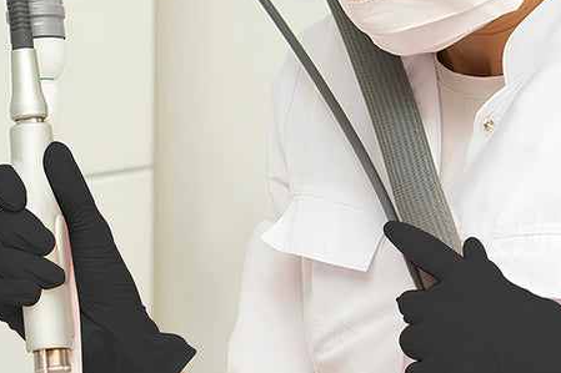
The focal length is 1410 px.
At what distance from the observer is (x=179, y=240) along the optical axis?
102 inches

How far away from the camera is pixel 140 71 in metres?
2.47

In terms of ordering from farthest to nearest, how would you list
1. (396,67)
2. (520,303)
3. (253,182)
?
(253,182) > (396,67) > (520,303)

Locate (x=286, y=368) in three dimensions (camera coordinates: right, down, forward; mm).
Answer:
(6, 188, 1441)

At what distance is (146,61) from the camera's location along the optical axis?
8.15ft

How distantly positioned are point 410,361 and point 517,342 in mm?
241

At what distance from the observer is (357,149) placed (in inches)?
51.5

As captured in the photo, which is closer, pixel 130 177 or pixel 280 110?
pixel 280 110

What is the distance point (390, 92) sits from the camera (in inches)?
50.8

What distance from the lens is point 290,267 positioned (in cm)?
144

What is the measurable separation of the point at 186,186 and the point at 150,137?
0.38 ft

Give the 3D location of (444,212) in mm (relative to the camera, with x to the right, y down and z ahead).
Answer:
(141, 23, 1208)

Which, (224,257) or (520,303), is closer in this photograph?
(520,303)

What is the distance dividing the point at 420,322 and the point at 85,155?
1.36 m

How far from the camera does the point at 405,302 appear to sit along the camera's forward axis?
1153 millimetres

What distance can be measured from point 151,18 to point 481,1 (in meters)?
1.35

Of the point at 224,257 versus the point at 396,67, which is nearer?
the point at 396,67

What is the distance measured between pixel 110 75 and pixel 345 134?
1.16 metres

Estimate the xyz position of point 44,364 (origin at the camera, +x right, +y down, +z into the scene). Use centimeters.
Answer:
(-19, 15, 115)

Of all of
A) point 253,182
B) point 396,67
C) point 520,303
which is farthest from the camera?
point 253,182

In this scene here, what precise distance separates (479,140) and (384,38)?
13 centimetres

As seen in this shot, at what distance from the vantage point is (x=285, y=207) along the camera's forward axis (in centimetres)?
146

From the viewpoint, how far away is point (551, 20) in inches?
50.1
